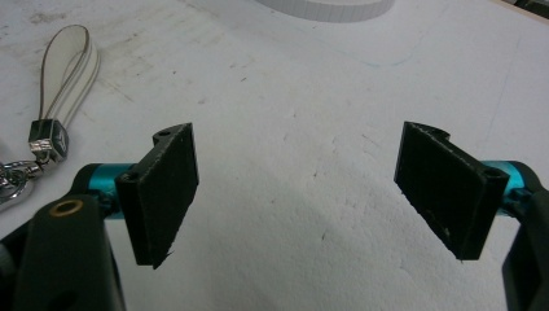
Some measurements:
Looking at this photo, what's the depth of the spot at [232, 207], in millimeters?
The spot at [232, 207] has a depth from the camera of 132 millimeters.
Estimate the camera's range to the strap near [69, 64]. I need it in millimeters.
The distance from the camera to the strap near [69, 64] is 165 millimeters.
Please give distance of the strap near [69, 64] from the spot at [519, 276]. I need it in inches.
From the strap near [69, 64] to the spot at [519, 276] it is 8.6 inches.
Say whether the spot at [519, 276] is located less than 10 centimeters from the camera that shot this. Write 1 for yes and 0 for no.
1
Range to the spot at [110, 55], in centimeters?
The spot at [110, 55] appears at a camera distance of 18.2 centimeters.
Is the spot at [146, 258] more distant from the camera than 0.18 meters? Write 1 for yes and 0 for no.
0
